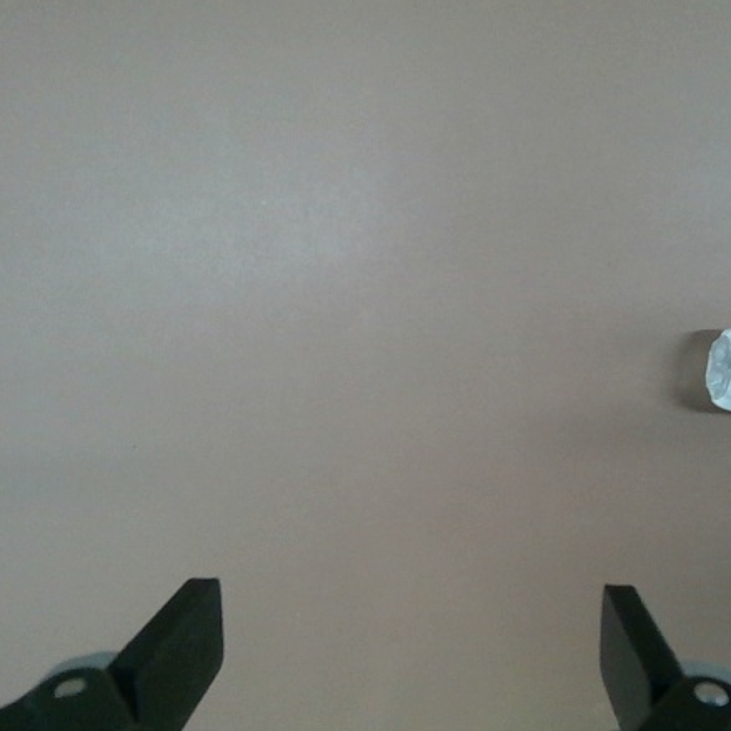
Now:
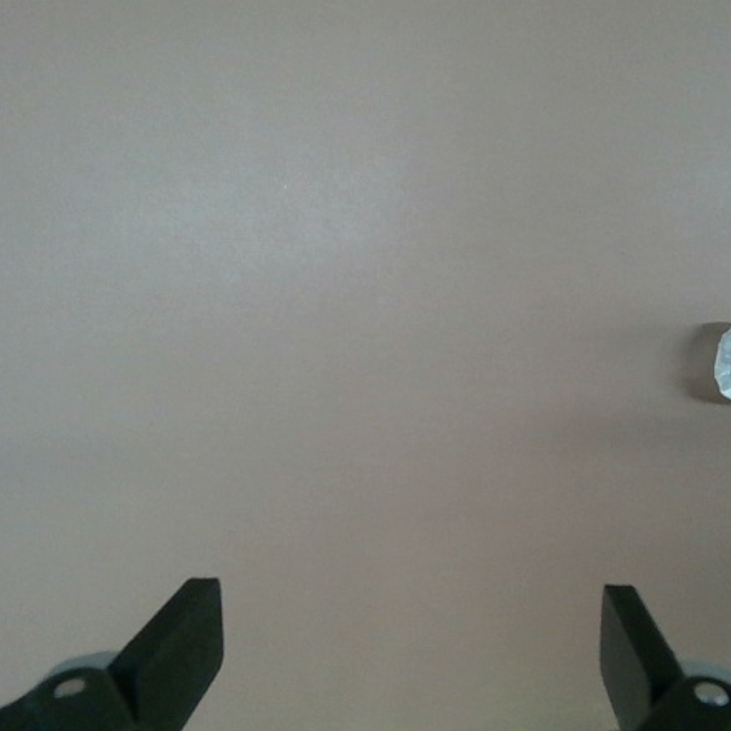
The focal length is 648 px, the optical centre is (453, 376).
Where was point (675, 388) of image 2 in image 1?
[666, 398]
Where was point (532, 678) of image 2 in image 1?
[528, 698]
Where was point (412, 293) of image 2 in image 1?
[395, 308]
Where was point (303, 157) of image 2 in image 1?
[282, 172]
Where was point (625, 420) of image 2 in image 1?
[616, 432]
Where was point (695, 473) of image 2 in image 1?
[689, 484]
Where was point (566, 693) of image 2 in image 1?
[565, 713]
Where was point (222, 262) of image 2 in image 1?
[202, 280]
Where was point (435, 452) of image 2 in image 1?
[423, 468]
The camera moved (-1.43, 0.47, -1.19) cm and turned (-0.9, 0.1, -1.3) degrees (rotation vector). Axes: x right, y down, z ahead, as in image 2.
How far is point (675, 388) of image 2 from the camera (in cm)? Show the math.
Same point in image 1: (666, 398)
Lens distortion: small
Without the rotation = (666, 398) rotated by (0.9, -0.1, 1.3) degrees = (664, 393)
Parallax in x = 664 - 675 = -11 px
Pixels from centre = 664 - 453 = 211 px
Depth = (focal length * move right - pixels from centre * move ahead) / parallax = (648 * (-1.43) - 211 * (-1.19)) / (-11) = (-926.64 - (-251.09)) / (-11) = -675.55 / (-11) = 61.4 cm
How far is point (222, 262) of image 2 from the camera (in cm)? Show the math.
Same point in image 1: (202, 280)
Lens distortion: small
Without the rotation = (202, 280) rotated by (0.9, -0.1, 1.3) degrees = (202, 264)
Parallax in x = 202 - 222 = -20 px
Pixels from centre = 202 - 453 = -251 px
Depth = (focal length * move right - pixels from centre * move ahead) / parallax = (648 * (-1.43) - (-251) * (-1.19)) / (-20) = (-926.64 - 298.69) / (-20) = -1225.33 / (-20) = 61.3 cm
